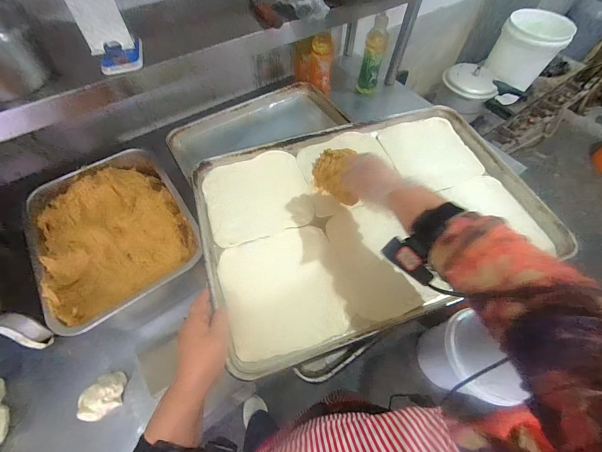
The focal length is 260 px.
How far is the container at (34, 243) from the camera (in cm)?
54.0
